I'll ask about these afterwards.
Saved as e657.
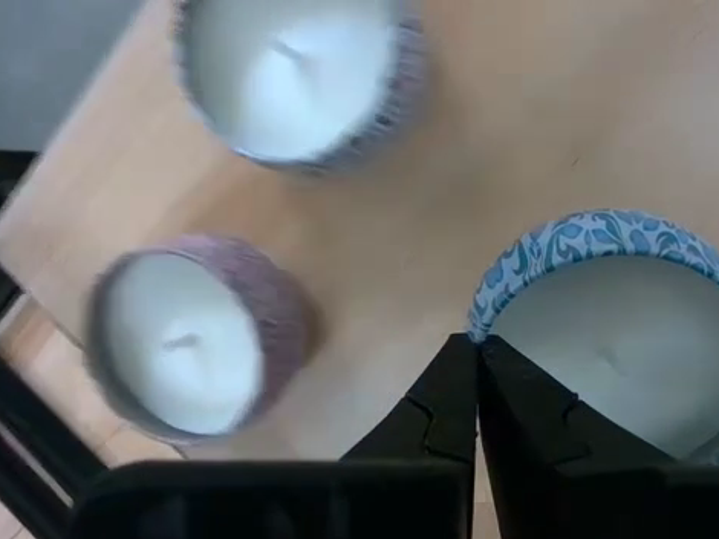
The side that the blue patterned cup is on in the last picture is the right.
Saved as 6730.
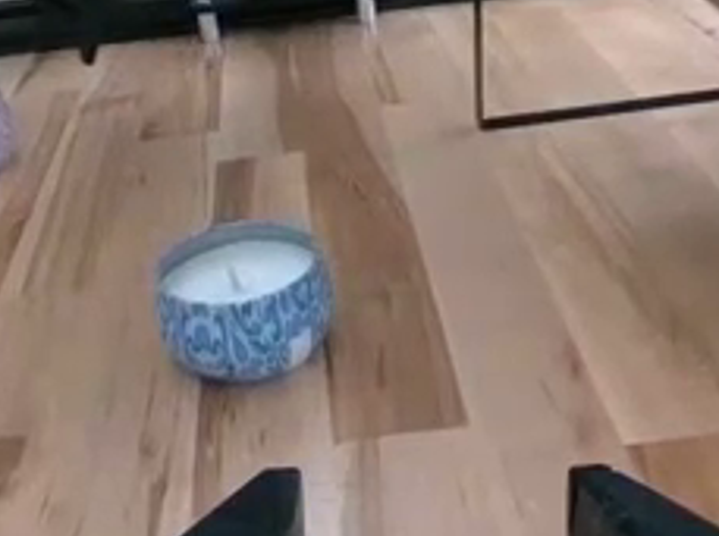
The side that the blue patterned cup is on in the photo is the left.
